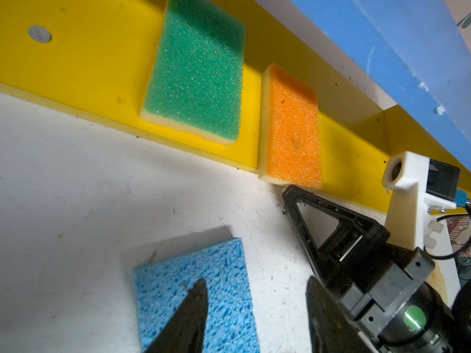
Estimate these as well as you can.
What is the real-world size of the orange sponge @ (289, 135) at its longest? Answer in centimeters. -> 11.2 cm
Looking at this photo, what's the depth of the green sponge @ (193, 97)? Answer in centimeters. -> 14.6 cm
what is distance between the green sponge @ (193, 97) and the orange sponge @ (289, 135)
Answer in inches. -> 3.7 in
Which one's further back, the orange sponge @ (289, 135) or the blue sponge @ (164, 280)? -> the orange sponge
